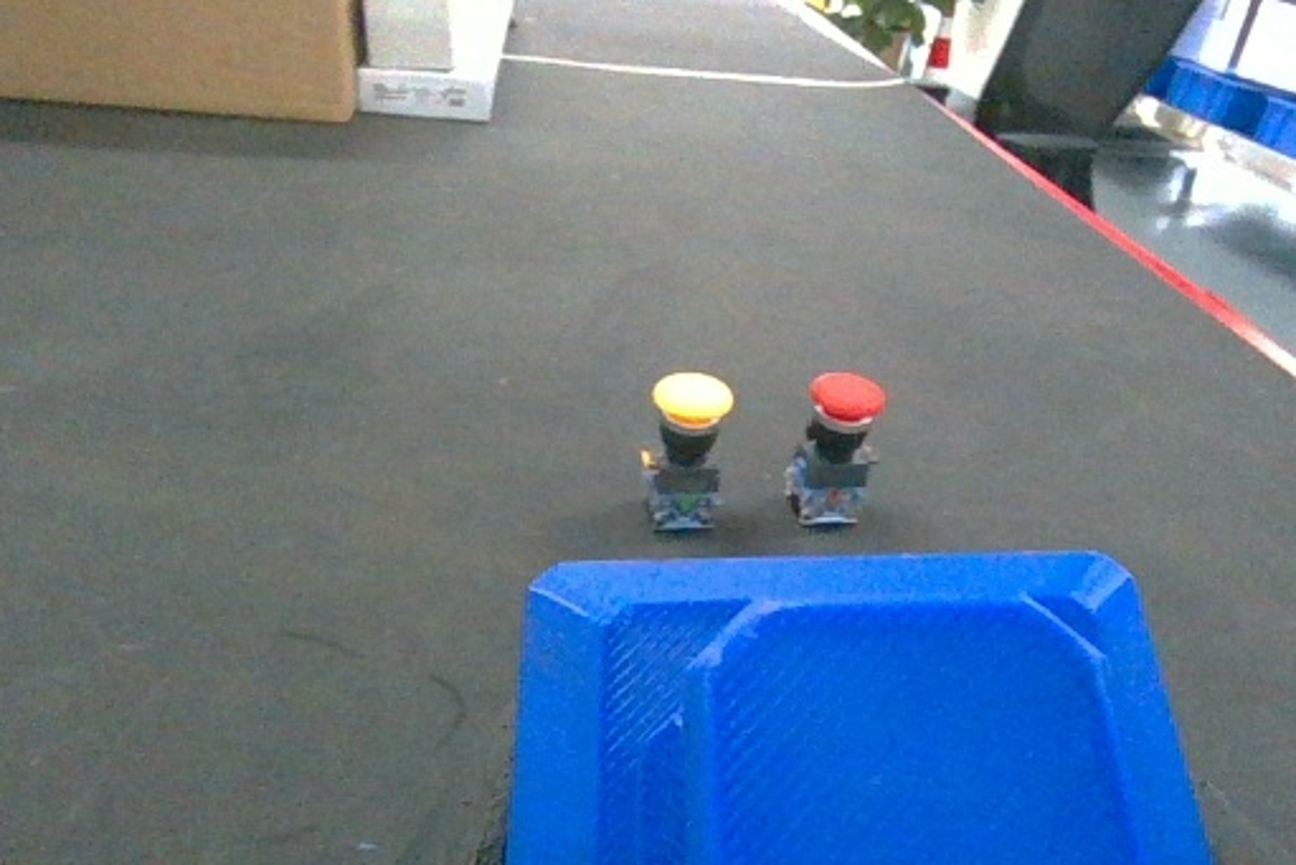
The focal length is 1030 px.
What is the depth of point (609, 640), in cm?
7.1
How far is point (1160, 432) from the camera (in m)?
0.702
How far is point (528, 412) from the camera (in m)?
0.625
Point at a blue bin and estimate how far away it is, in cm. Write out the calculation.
Location: (850, 812)
Edge pixels: (511, 812), (1195, 812)
Size in the image = 1195 − 511 = 684 px
Actual size ≈ 4.6 cm
Depth = focal length × actual size / size in the image = 1030 × 4.6 / 684 = 6.9 cm
